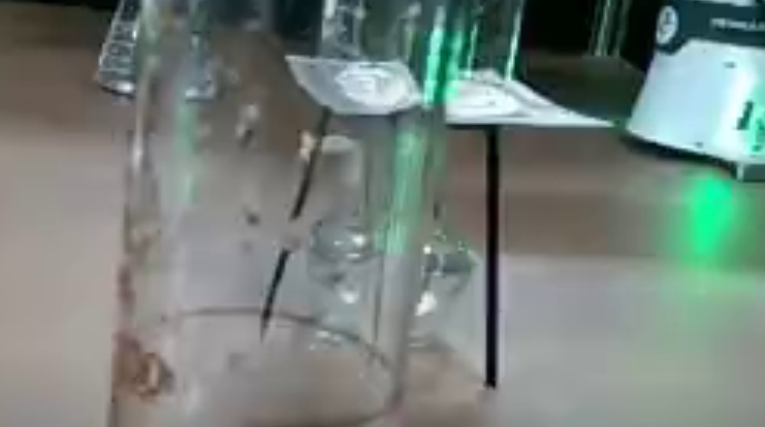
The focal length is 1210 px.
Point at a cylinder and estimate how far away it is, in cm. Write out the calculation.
Position in the image: (255, 375)
Edge pixels: (117, 324), (400, 359)
Apparent size = √((400 − 117)² + (359 − 324)²) = 285 px
Real size ≈ 3.0 cm
Depth = focal length × real size ÷ apparent size = 1210 × 3.0 ÷ 285 = 12.7 cm
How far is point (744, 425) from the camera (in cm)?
56.0
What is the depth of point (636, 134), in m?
1.176
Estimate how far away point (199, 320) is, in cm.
12.2
